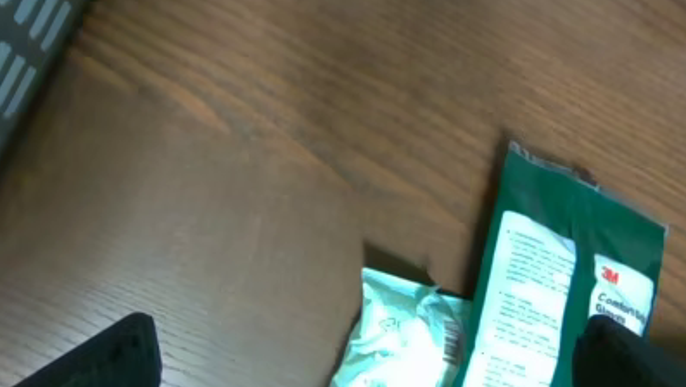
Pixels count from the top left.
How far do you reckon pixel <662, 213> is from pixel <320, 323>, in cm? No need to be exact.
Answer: roughly 24 centimeters
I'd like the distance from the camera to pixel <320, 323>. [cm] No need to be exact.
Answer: roughly 33 centimeters
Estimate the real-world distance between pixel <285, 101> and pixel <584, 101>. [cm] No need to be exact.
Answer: roughly 20 centimeters
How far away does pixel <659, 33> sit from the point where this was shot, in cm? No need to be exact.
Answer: roughly 38 centimeters
